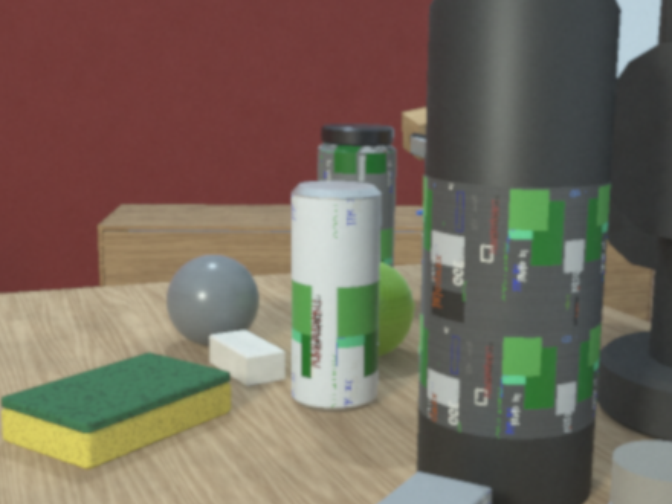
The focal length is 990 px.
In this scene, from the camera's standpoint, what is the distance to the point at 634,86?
0.554m

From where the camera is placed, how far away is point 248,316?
71.6 cm

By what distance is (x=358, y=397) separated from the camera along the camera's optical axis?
0.595 metres

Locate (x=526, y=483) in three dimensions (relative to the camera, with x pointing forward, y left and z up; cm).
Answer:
(45.1, -8.7, -10.6)

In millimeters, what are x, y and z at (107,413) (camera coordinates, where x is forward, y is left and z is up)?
(523, 117, -83)

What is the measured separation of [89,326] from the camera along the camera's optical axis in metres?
0.789

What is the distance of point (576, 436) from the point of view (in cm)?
45.7

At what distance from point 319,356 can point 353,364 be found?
0.067 feet

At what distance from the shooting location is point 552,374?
0.443 meters

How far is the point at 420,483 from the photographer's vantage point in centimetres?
43.0

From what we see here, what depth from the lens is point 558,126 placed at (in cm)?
42.2

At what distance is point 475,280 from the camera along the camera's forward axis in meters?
0.440

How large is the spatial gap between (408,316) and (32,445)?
26.5 cm

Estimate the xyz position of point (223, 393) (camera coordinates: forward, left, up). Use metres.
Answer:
(0.588, 0.065, -0.083)
